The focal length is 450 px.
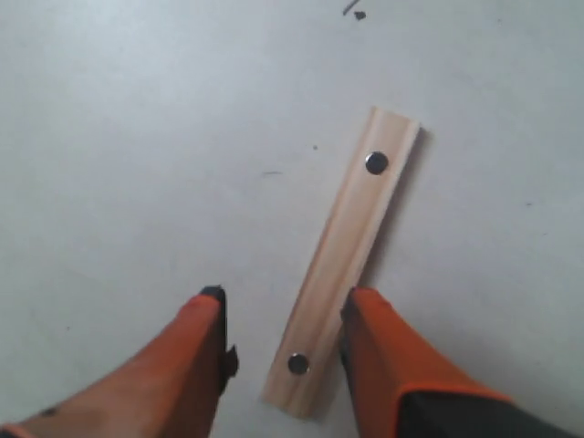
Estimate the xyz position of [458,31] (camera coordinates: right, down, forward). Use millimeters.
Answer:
(57, -58, 154)

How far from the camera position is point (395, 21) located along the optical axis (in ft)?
0.518

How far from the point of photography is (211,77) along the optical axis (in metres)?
0.172

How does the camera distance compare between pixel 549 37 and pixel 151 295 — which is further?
pixel 151 295

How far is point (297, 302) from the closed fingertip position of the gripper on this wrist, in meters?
0.040

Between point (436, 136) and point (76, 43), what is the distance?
145 mm

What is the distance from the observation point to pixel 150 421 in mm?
61

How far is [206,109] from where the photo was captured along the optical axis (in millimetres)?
172

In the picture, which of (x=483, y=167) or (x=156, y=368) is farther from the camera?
(x=483, y=167)

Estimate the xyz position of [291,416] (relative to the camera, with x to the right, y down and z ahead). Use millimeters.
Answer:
(0, 79, 167)

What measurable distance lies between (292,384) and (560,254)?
0.099m

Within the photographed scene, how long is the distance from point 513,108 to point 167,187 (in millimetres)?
127

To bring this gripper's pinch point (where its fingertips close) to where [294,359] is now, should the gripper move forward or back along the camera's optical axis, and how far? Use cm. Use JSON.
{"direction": "forward", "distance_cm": 3.8}

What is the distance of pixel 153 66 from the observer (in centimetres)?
17.6

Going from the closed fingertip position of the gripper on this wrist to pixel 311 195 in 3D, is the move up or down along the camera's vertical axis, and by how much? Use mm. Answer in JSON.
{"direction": "up", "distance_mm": 34}

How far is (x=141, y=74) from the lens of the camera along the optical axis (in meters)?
0.178

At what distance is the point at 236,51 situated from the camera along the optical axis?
0.170 meters

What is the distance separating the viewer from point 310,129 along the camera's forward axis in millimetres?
164

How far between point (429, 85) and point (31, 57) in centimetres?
15.7

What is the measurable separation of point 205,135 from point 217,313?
0.291ft

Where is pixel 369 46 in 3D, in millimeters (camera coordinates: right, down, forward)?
(28, -55, 160)

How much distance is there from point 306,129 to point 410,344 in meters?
0.095

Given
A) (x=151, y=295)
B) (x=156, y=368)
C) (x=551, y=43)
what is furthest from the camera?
(x=151, y=295)

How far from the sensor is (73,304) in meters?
0.184

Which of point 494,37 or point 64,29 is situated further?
point 64,29

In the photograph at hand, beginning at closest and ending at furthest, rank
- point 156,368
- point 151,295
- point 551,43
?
1. point 156,368
2. point 551,43
3. point 151,295

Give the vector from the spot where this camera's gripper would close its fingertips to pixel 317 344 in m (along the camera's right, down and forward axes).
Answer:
(0.010, 0.018, 0.036)
